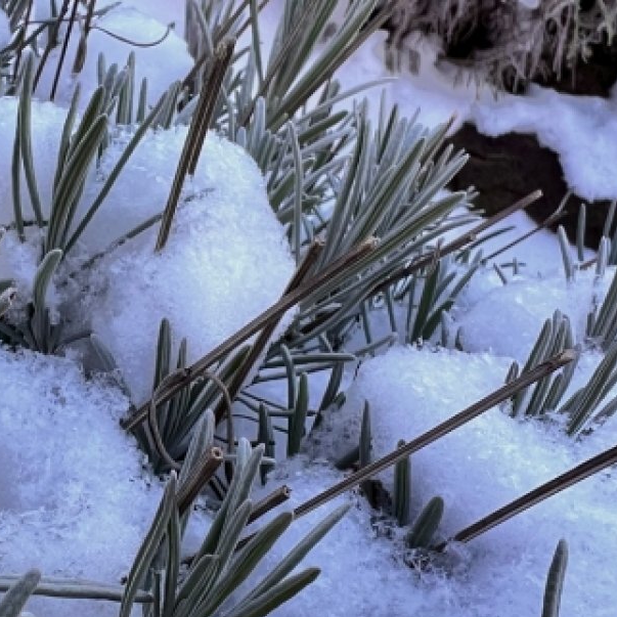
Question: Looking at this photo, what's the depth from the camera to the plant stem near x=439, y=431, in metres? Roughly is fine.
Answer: 0.32 m

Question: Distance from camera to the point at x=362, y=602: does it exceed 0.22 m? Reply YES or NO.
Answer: YES

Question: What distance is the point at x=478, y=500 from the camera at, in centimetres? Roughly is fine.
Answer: 37 cm

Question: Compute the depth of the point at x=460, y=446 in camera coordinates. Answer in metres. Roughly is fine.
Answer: 0.38 m

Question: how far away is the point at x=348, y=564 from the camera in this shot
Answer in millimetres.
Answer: 360 mm

